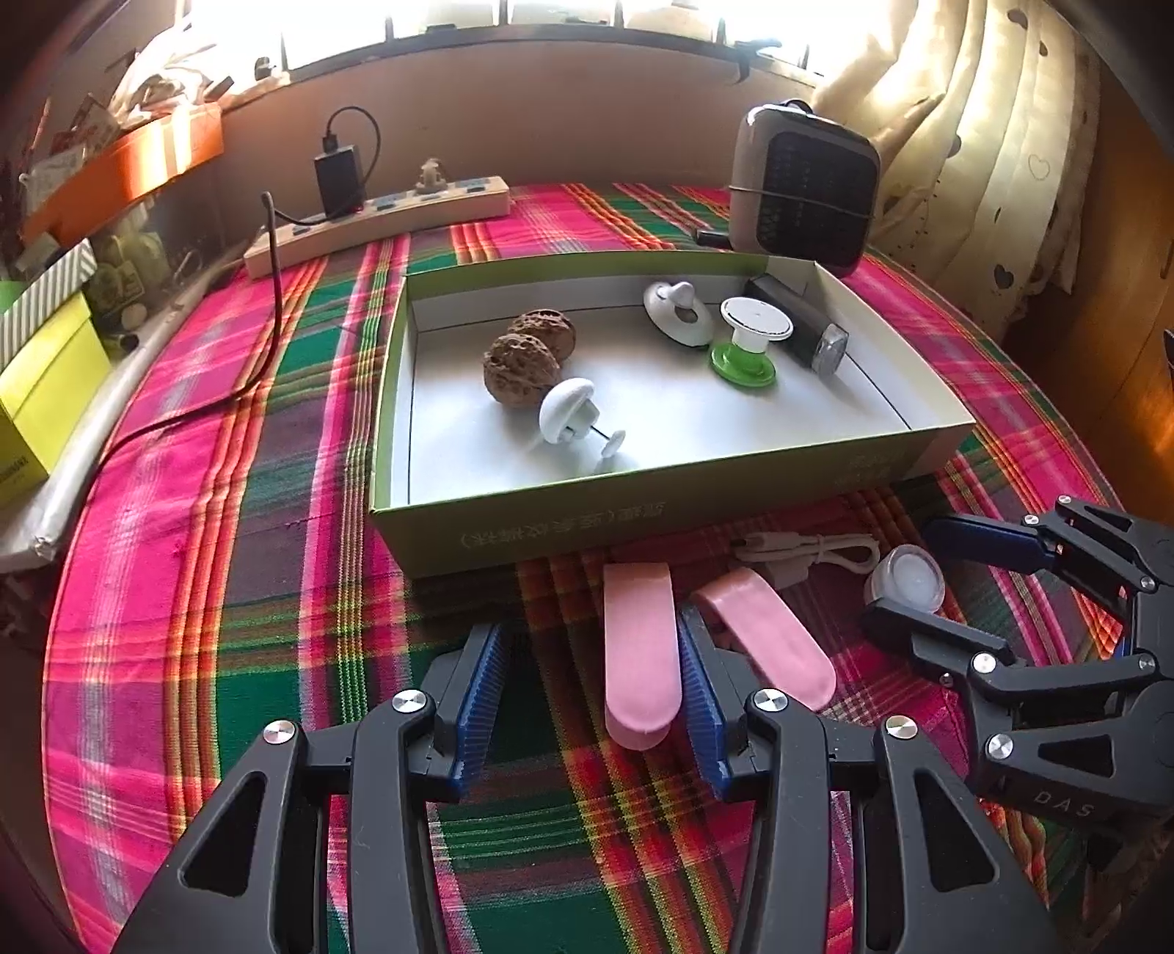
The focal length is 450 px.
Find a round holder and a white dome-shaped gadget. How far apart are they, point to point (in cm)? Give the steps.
Round holder: pixel (756, 323), depth ≈ 17.3 cm
White dome-shaped gadget: pixel (569, 412), depth ≈ 14.9 cm
Gap in the image plane ≈ 9.1 cm
Depth gap = 17.3 - 14.9 = 2.4 cm
Total distance = √(gap in the image plane² + depth gap²) = √(9.1² + 2.4²) = 9.4 cm
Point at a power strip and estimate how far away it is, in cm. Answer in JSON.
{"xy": [467, 200], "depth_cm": 31.9}
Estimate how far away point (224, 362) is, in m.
0.206
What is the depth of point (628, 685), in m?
0.096
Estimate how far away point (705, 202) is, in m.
0.412
